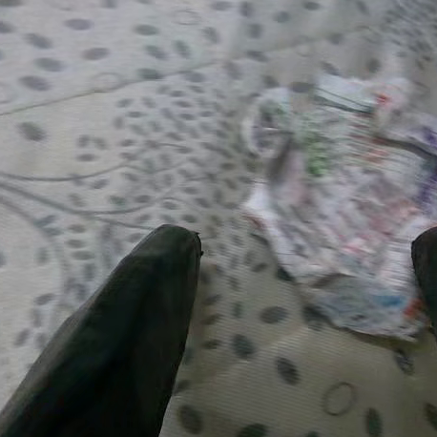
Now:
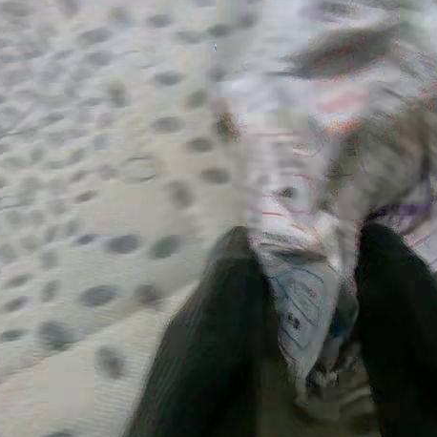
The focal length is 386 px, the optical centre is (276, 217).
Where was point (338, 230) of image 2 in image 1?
moved
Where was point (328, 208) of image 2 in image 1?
moved
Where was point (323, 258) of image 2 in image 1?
moved
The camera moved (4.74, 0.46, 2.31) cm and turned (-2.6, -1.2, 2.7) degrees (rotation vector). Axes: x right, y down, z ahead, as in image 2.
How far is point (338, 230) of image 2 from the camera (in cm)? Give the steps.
In image 1: it moved, so can't triangulate
Depth ≈ 7.5 cm
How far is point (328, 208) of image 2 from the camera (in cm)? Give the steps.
In image 1: it moved, so can't triangulate
Depth ≈ 7.6 cm
